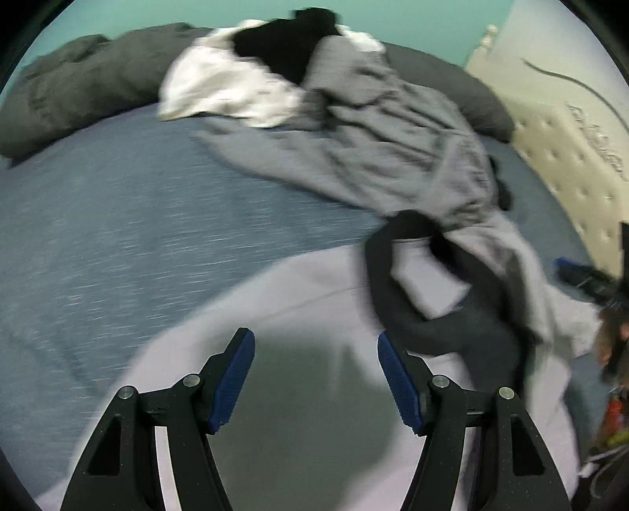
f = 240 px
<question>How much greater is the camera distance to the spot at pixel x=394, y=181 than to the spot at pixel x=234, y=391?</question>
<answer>about 186 mm</answer>
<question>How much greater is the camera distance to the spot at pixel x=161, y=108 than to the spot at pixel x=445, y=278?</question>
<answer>about 74 mm</answer>
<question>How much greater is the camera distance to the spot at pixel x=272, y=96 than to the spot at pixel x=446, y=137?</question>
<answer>about 76 mm</answer>
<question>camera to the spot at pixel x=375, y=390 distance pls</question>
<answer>about 152 mm</answer>
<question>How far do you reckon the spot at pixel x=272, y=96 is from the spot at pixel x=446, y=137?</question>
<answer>about 275 mm</answer>
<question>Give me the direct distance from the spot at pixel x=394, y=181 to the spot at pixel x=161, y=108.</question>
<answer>about 405 mm</answer>
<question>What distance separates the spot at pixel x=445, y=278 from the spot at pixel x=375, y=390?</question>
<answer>about 135 mm</answer>
